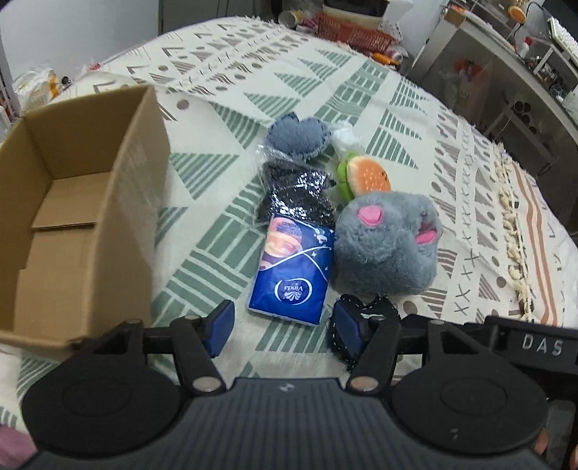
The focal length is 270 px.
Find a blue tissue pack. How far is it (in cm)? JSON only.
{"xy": [293, 273], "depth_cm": 17.7}
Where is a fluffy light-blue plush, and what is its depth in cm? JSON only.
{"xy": [388, 235], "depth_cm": 15.5}
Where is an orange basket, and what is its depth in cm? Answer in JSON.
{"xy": [360, 38], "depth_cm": 47.1}
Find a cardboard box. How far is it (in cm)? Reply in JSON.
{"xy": [83, 165], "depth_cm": 20.5}
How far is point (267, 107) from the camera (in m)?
0.313
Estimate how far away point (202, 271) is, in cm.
19.4
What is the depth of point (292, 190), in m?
0.216
